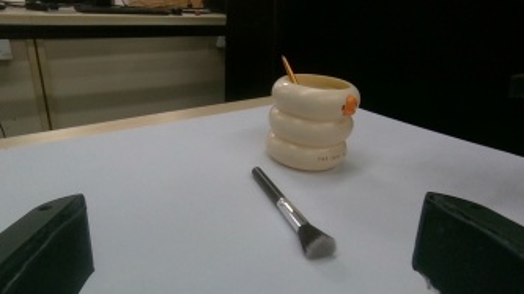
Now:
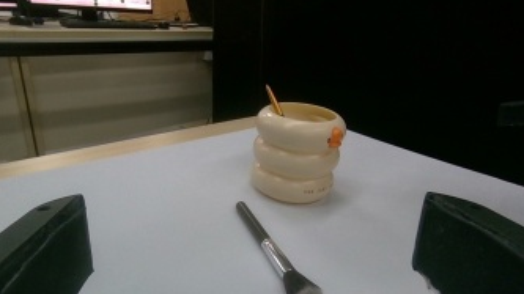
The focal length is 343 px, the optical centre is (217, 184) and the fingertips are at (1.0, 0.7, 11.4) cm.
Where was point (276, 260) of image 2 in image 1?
[291, 217]
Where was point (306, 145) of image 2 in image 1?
[321, 112]
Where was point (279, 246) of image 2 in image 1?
[294, 204]
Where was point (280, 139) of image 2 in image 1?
[296, 106]
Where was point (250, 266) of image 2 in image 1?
[266, 225]
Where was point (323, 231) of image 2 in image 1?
[336, 195]
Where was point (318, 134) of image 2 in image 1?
[333, 101]
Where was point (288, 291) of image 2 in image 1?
[303, 242]
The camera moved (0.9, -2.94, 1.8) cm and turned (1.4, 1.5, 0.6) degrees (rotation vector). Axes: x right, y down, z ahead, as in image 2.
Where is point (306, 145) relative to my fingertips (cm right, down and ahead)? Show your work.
Match in image 1: (321, 112)
Lens distortion: small
Without the rotation = (321, 112) rotated by (-1.4, -1.5, -0.6) degrees = (310, 120)
Shift in y = 120 - 145 = -25 px
Pixels from centre = 120 - 184 = -64 px
Depth = (focal length × move down - pixels from centre × move ahead) / shift = (343 × (-2.94) - (-64) × 1.8) / (-25) = (-1008.42 - (-115.2)) / (-25) = -893.22 / (-25) = 35.7 cm
Right of the camera = (x - centre x) × depth / focal length = (306 - 217) × 35.7 / 343 = 9.3 cm
Down from the camera = (y - centre y) × depth / focal length = (145 - 184) × 35.7 / 343 = -4.1 cm
From the fingertips = (right, down, depth) - fingertips = (9.3, -4.1, 35.7) - (1.0, 0.7, 11.4) = (8.3, -4.8, 24.3) cm
Between the fingers? no
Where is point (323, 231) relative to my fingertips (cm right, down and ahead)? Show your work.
Match in image 1: (336, 195)
Lens distortion: small
Without the rotation = (336, 195) rotated by (-1.4, -1.5, -0.6) degrees = (326, 202)
Shift in y = 202 - 231 = -29 px
Pixels from centre = 202 - 184 = 18 px
Depth = (focal length × move down - pixels from centre × move ahead) / shift = (343 × (-2.94) - 18 × 1.8) / (-29) = (-1008.42 - 32.4) / (-29) = -1040.82 / (-29) = 35.9 cm
Right of the camera = (x - centre x) × depth / focal length = (323 - 217) × 35.9 / 343 = 11.1 cm
Down from the camera = (y - centre y) × depth / focal length = (231 - 184) × 35.9 / 343 = 4.9 cm
From the fingertips = (right, down, depth) - fingertips = (11.1, 4.9, 35.9) - (1.0, 0.7, 11.4) = (10.1, 4.2, 24.5) cm
Between the fingers? no
